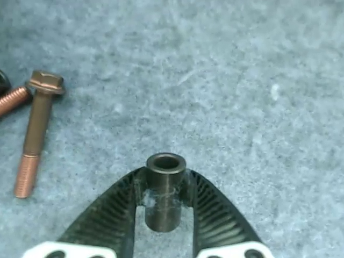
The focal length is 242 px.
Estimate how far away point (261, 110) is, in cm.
14.6
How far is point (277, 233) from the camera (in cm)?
15.2
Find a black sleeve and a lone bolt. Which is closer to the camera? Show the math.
Black sleeve: pixel (165, 212), depth: about 11.3 cm
Lone bolt: pixel (36, 134), depth: about 13.7 cm
Depths: 11.3 < 13.7
Closer to the camera: black sleeve
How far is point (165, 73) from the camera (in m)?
0.143
